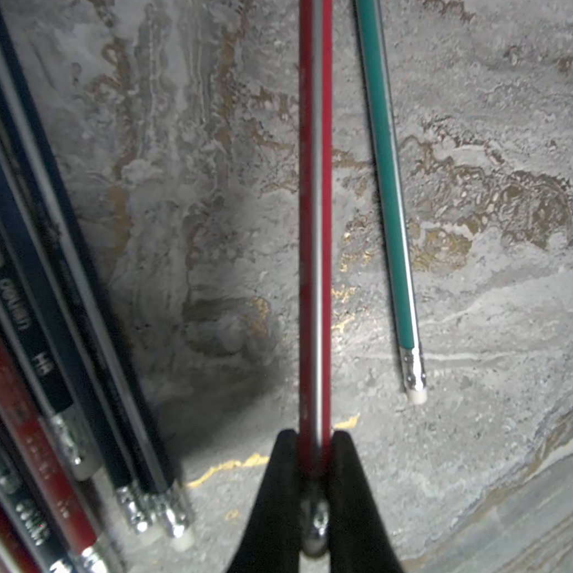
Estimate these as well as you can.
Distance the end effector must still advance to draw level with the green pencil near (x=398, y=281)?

4.3 centimetres forward.

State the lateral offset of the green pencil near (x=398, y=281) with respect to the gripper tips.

It's 2.6 centimetres right.

